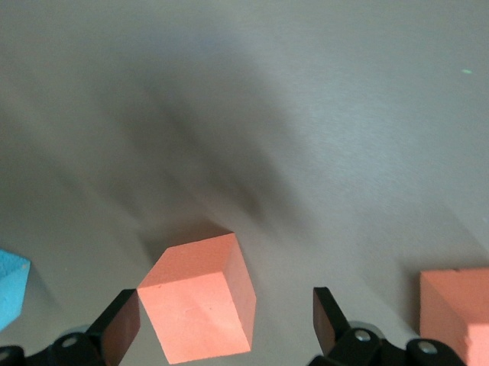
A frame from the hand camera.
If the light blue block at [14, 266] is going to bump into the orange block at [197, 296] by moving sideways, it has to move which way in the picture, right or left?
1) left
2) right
2
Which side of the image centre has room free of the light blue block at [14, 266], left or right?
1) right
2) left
1
